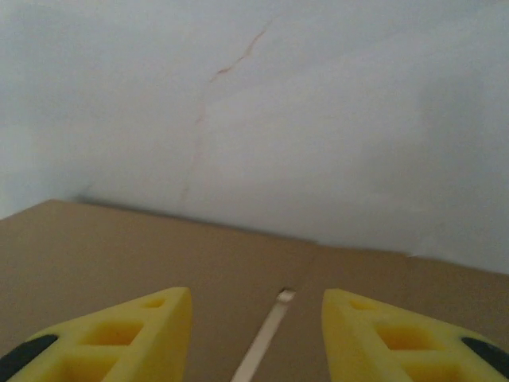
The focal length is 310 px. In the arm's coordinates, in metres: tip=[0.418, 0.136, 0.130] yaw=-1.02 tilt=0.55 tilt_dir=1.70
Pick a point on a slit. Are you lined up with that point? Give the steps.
Slit: pixel (266, 334)
Where the gripper would land: (348, 206)
Gap right in the image ≈ -0.016 m
Gap up in the image ≈ -0.044 m
Image right, in the arm's axes = (cos(yaw), sin(yaw)) = (cos(-1.02), sin(-1.02)) = (0.523, -0.852)
Image up, in the arm's axes = (-sin(yaw), cos(yaw)) = (0.852, 0.523)
Move = gap right · image right + gap up · image up = -0.016 · (0.523, -0.852) + (-0.044) · (0.852, 0.523) = (-0.046, -0.009) m
New position = tip + move = (0.418, 0.136) + (-0.046, -0.009) = (0.372, 0.127) m
Distance to move = √((-0.046)² + (-0.009)²) = 0.047 m
Lined up (within 0.02 m)? 0.047 ≥ 0.02, so no
